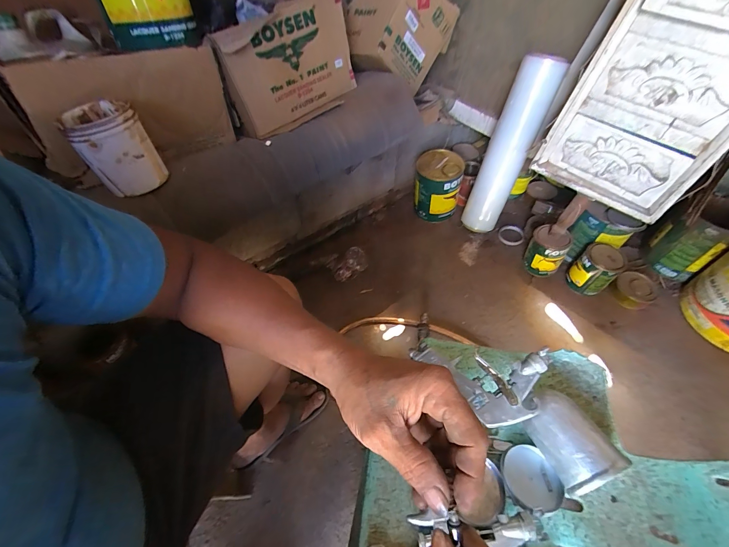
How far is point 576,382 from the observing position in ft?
1.525

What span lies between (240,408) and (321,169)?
592 mm

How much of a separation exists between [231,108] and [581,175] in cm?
87.9

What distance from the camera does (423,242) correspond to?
1.124 m

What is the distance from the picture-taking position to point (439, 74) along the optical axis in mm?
1065

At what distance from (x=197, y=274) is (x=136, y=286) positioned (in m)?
0.070

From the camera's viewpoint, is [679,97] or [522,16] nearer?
[679,97]

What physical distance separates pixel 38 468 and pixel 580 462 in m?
0.497

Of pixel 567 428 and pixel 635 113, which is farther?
pixel 635 113

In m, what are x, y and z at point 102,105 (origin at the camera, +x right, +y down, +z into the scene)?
(-0.466, -0.299, 0.561)

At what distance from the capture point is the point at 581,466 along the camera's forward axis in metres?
0.362

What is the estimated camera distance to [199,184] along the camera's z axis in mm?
635

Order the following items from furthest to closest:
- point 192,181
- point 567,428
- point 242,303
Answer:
point 192,181 → point 567,428 → point 242,303

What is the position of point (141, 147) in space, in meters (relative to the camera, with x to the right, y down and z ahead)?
(-0.391, -0.220, 0.552)

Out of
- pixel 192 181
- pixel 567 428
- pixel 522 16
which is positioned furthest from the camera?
pixel 522 16

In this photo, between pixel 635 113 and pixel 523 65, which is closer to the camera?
pixel 635 113

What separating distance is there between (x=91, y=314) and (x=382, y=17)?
3.245ft

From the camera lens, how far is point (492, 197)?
105.9 centimetres

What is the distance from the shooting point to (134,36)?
589 mm

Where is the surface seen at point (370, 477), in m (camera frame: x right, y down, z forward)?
(0.008, 0.260, 0.402)

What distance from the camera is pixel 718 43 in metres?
0.565

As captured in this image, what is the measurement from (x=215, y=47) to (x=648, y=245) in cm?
131.2

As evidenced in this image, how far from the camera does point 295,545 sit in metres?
0.627
